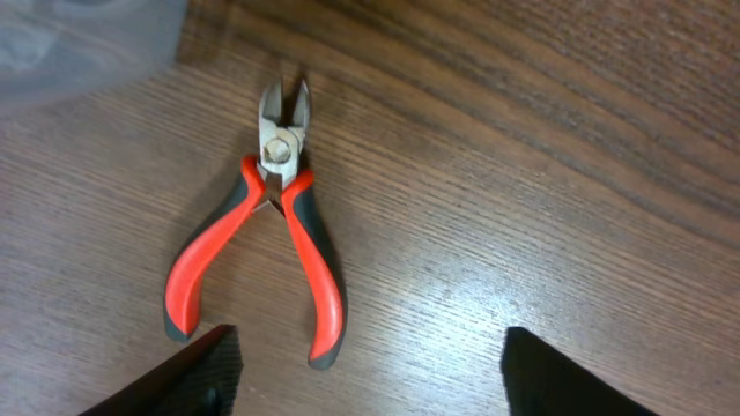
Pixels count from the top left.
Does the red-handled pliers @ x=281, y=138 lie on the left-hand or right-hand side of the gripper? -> Left
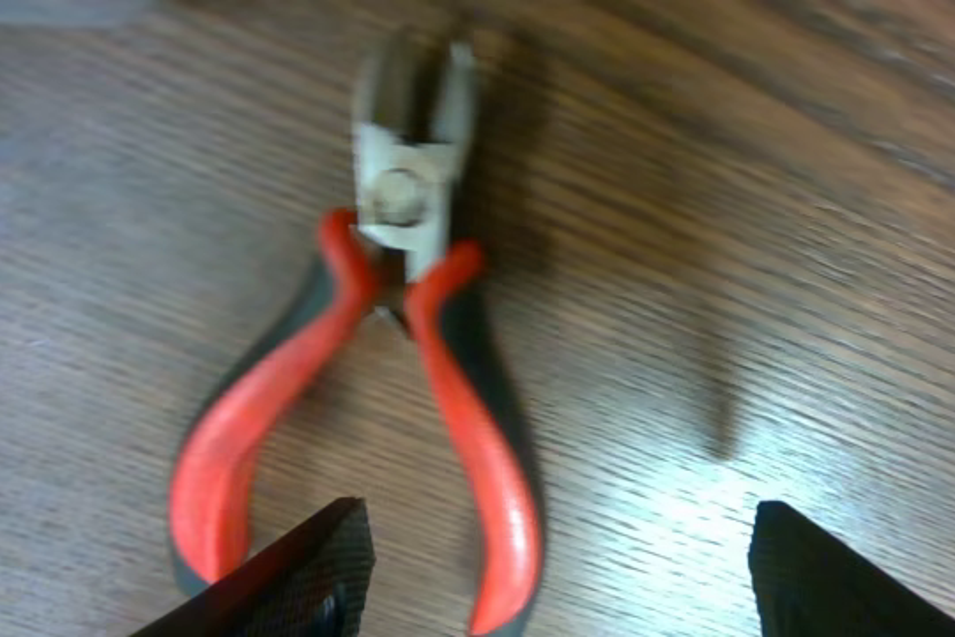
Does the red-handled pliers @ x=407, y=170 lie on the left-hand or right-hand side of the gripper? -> Left
